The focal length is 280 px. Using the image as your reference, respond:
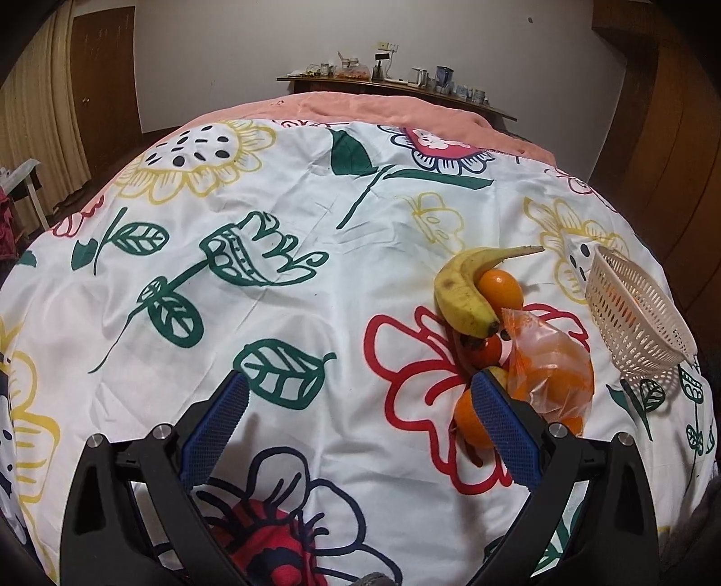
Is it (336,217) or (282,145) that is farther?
(282,145)

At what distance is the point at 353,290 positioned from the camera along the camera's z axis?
20.2cm

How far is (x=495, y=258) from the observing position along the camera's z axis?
218mm

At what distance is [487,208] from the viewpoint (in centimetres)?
27.7

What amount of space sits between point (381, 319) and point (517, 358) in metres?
0.09

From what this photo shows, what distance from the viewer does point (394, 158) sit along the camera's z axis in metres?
0.39

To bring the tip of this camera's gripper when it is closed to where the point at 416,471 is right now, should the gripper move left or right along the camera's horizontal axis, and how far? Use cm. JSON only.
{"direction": "right", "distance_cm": 3.1}

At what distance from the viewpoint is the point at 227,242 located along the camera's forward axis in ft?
0.65

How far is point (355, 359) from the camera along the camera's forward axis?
0.516 ft

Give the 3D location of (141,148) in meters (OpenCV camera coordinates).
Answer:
(-2.487, -1.693, 2.112)

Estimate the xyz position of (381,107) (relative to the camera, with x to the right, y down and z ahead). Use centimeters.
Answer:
(7.2, -57.6, 71.1)

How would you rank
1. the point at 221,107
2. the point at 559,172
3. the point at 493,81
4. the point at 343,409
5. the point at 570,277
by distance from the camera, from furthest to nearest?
the point at 221,107
the point at 493,81
the point at 559,172
the point at 570,277
the point at 343,409

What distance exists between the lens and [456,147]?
0.42m

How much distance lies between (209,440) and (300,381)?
0.08m

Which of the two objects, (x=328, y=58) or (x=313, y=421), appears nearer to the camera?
(x=313, y=421)

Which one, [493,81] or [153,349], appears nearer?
[153,349]

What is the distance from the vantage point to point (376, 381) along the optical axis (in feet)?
0.48

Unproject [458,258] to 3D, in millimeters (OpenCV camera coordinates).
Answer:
(84, -31, 220)

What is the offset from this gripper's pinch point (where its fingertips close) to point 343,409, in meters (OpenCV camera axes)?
(-0.007, 0.025, 0.006)

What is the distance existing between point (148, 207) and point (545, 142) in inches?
129.29

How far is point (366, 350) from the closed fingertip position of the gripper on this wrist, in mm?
28

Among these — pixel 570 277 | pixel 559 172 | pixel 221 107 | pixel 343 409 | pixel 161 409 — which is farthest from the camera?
pixel 221 107

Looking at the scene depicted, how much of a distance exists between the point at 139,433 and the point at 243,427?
52 millimetres

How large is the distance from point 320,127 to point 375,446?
16.97 inches

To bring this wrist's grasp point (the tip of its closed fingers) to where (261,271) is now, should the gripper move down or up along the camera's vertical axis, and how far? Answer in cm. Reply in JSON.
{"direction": "up", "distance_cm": 5.4}

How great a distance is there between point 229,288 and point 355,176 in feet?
0.74

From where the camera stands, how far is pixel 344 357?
0.16m
